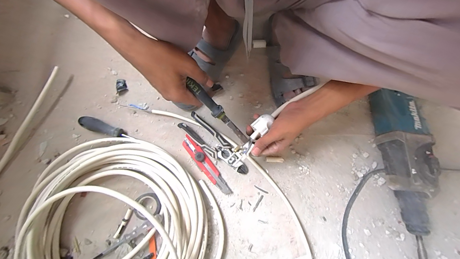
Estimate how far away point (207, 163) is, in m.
0.443
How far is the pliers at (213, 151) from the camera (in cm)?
46.3
